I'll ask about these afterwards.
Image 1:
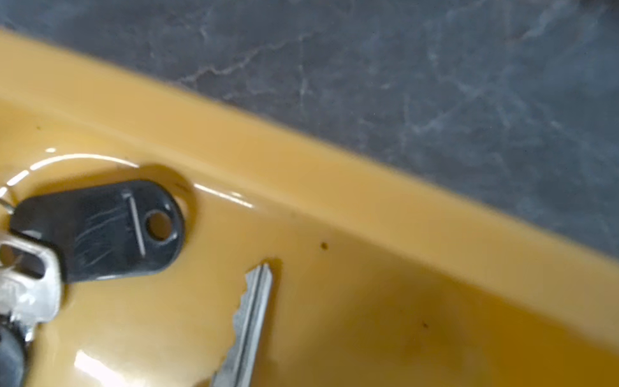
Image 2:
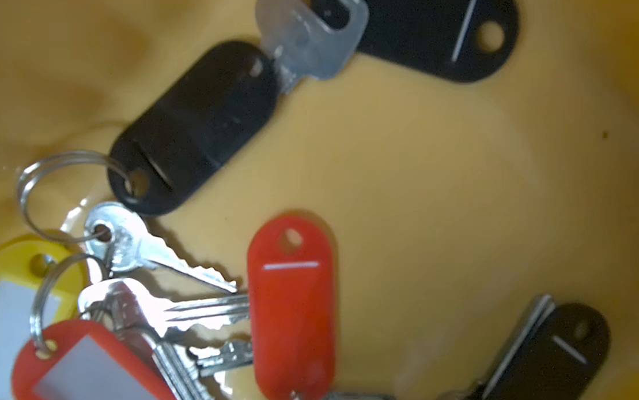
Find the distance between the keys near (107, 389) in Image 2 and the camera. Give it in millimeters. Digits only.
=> 92
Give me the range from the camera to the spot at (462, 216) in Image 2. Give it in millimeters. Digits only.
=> 102
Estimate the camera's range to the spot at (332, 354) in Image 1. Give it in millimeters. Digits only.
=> 105
